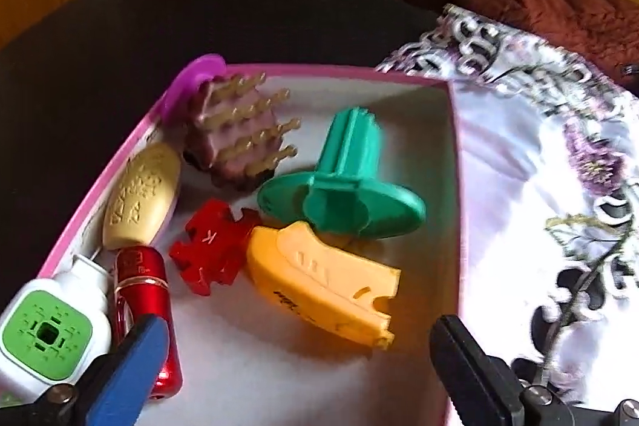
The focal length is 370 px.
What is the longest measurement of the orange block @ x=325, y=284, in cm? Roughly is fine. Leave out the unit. 6
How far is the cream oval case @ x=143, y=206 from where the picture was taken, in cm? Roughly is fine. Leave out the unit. 18
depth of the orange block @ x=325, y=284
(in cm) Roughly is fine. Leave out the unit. 14
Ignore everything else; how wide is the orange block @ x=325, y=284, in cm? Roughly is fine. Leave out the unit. 3
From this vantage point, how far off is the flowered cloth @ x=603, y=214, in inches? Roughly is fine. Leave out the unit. 7
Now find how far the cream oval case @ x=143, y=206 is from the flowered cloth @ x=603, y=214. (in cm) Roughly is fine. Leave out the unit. 27
